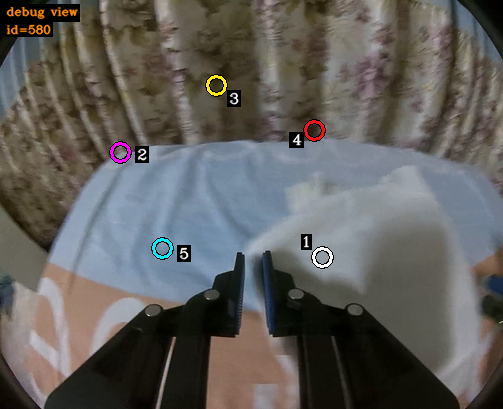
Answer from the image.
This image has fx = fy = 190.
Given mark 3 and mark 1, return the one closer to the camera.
mark 1
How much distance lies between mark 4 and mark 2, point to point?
59.5 cm
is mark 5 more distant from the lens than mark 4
no
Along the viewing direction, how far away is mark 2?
47.8 cm
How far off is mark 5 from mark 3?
38.9 cm
